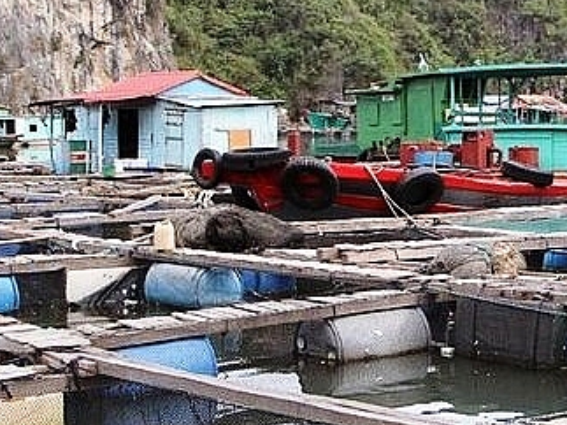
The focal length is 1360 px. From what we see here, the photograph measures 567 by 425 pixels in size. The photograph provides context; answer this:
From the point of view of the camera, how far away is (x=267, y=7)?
75437 millimetres

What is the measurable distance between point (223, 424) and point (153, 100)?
21090mm

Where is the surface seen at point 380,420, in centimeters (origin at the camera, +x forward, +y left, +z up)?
(671, -48, -103)

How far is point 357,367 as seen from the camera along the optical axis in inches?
440

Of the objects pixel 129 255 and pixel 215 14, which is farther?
pixel 215 14

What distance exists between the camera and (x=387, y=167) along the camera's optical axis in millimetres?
21456

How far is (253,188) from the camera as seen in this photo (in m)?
20.7

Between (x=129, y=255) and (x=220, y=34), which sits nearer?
(x=129, y=255)

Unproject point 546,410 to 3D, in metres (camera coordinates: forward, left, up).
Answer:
(10.20, -1.98, -1.49)

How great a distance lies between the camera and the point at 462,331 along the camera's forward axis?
11.6 metres

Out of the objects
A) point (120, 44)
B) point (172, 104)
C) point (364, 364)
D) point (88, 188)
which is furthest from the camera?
point (120, 44)

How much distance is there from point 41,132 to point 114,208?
2897cm

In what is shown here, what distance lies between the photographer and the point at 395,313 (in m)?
11.5

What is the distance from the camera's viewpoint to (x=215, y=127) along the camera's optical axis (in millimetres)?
29229

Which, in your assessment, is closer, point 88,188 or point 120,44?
point 88,188

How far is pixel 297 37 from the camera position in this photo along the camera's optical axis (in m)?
72.5

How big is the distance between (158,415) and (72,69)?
5582cm

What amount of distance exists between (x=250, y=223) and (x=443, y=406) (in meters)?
5.55

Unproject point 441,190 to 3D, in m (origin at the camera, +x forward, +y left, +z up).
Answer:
(19.95, -2.31, 0.32)

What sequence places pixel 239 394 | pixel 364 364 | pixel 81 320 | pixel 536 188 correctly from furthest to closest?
pixel 536 188
pixel 81 320
pixel 364 364
pixel 239 394

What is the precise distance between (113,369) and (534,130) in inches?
625

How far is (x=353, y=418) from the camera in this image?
6.85m

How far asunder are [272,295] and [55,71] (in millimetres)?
49925
